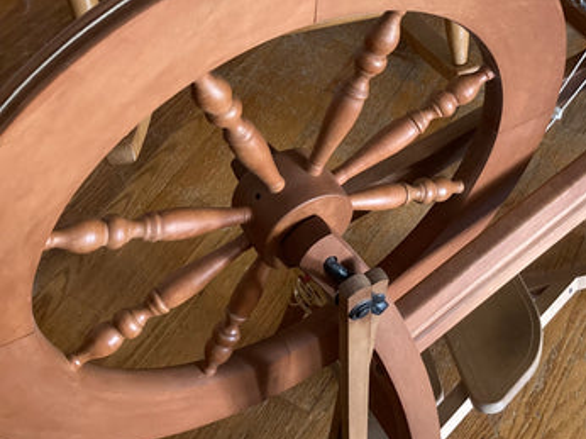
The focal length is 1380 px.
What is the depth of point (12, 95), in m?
1.027
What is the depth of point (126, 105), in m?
1.063
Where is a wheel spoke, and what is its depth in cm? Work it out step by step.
Pixel: (144, 227)
Edge pixels: (46, 241), (249, 214)
Size in pixels = √((249 − 46)² + (241 − 214)²) = 205 px
Real size ≈ 17.2 cm
Distance = focal length × real size ÷ size in pixels = 1380 × 17.2 ÷ 205 = 115.8 cm
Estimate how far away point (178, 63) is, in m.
1.065
